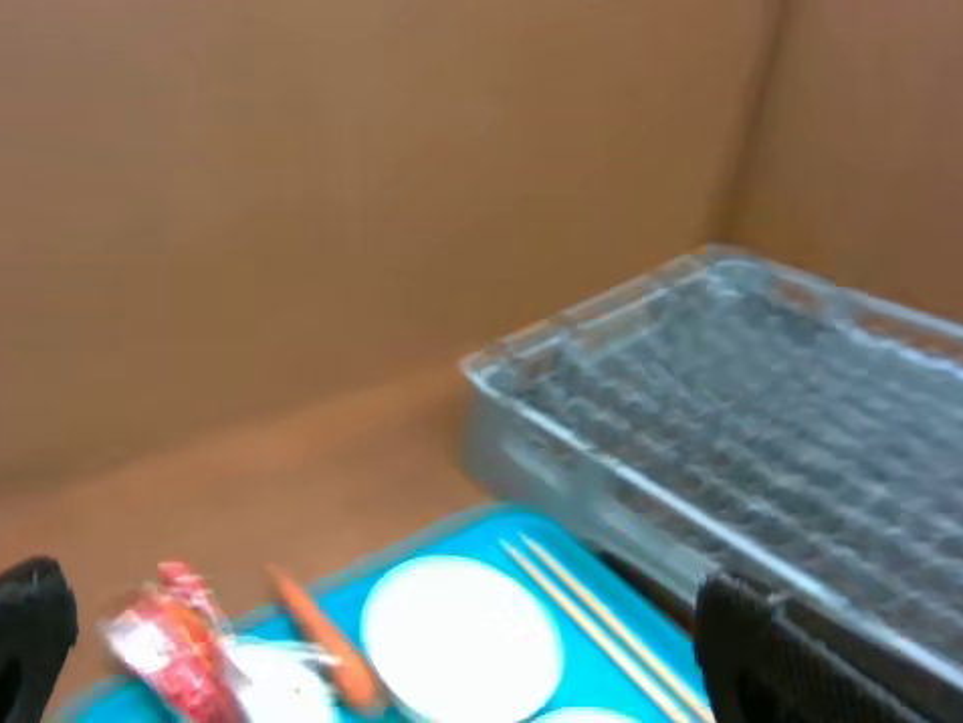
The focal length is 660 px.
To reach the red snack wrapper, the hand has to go left.
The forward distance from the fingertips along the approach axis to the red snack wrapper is 24.4cm.
